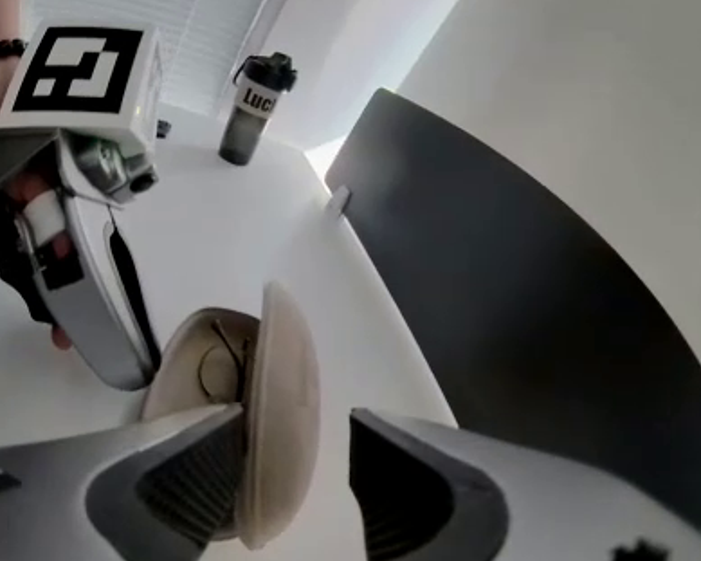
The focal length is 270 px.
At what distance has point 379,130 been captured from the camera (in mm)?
467

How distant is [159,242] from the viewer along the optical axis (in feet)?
0.828

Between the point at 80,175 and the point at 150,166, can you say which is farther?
the point at 150,166

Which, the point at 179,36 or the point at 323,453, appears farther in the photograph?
the point at 179,36

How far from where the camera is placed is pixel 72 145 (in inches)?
2.89

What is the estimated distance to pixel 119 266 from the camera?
0.440 ft

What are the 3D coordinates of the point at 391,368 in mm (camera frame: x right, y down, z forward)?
(53, 109, 334)

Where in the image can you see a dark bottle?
(254, 107)

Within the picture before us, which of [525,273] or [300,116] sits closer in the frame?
[525,273]

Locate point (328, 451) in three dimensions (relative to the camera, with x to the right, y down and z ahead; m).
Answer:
(-0.014, 0.150, 0.219)

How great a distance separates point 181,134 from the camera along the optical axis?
1.440ft

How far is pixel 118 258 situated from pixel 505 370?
353 mm

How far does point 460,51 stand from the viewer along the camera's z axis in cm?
53.9

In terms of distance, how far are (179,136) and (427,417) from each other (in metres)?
0.631

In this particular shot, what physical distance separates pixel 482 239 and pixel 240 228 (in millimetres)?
307

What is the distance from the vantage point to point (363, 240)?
0.470 meters

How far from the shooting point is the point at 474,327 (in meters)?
0.304

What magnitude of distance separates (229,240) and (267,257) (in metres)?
0.054
